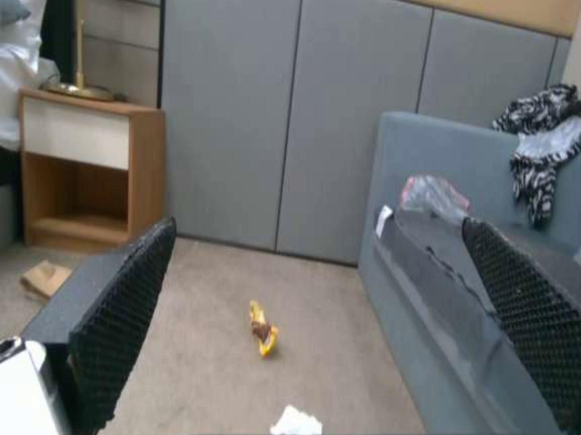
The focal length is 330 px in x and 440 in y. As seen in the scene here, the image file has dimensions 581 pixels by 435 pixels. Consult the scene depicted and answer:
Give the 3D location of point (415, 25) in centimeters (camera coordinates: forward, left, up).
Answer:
(138.4, -52.9, 61.2)

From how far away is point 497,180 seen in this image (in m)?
1.343

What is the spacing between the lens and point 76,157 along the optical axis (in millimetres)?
1164

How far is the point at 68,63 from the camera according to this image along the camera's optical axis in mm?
1356

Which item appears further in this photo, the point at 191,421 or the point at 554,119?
the point at 554,119

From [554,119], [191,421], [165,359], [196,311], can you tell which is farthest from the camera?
[554,119]

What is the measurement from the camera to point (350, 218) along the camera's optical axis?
62.19 inches

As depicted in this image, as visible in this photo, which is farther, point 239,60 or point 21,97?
point 239,60

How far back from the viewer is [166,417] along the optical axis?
688 mm

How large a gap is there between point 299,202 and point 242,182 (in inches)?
10.88

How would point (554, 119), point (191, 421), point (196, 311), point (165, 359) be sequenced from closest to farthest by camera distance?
point (191, 421), point (165, 359), point (196, 311), point (554, 119)

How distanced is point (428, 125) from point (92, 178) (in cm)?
146.3

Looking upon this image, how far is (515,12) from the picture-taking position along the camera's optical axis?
54.43 inches

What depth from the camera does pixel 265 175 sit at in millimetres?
1528

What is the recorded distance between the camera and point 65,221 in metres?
1.312

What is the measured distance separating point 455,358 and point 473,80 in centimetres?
111.0

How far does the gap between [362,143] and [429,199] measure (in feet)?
1.422

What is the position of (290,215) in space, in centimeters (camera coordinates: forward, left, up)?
(157.6, 0.1, 0.9)

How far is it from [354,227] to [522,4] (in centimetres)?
100.7

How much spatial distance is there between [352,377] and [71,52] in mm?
1441

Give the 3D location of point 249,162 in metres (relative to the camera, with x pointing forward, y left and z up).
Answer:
(1.514, 0.189, 0.192)

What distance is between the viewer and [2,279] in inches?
40.44
